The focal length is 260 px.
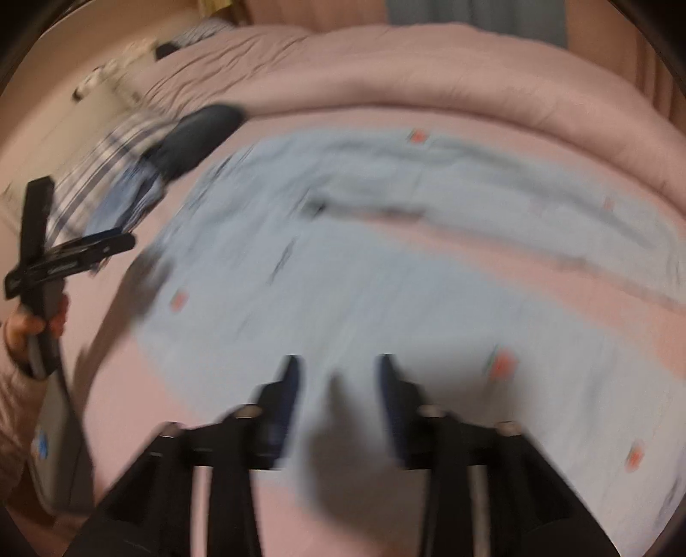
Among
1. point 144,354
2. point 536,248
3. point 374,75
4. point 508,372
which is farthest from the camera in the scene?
point 374,75

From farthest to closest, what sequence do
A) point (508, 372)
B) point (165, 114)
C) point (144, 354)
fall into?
point (165, 114) → point (144, 354) → point (508, 372)

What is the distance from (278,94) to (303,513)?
1.949 ft

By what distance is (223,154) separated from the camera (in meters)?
0.388

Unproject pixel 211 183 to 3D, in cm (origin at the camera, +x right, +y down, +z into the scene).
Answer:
(-16.9, -14.0, 29.3)

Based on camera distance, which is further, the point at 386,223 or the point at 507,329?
the point at 386,223

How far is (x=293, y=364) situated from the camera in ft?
0.371

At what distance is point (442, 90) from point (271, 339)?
381 millimetres

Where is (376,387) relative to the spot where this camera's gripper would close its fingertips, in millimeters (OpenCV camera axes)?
(17, 13, 0)

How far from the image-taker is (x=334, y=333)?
0.152m

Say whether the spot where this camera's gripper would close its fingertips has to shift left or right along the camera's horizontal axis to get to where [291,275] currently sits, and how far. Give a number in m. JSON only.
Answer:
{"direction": "left", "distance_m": 0.036}

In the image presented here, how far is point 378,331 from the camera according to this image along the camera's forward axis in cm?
14.6

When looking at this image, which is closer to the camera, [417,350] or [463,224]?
[417,350]

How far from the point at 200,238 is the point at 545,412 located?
1.012 feet

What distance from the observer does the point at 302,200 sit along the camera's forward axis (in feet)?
0.727

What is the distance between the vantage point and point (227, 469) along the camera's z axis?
0.052 meters

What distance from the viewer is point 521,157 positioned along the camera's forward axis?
19.4 cm

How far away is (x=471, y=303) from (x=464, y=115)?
0.308m

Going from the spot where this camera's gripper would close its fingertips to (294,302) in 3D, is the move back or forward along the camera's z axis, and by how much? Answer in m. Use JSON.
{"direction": "forward", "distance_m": 0.040}

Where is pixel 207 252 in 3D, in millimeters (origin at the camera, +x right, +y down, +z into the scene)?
(-125, -36, 222)

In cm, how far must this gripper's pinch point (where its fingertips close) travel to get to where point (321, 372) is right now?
1.9

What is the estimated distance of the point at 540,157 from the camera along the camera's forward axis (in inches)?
8.08

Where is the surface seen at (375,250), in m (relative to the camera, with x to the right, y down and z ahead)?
(0.023, -0.028, 0.176)

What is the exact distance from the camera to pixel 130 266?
264 millimetres

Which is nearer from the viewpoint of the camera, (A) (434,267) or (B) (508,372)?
(B) (508,372)

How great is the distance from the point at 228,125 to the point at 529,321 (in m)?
0.577

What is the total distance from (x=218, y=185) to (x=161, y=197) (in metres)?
0.192
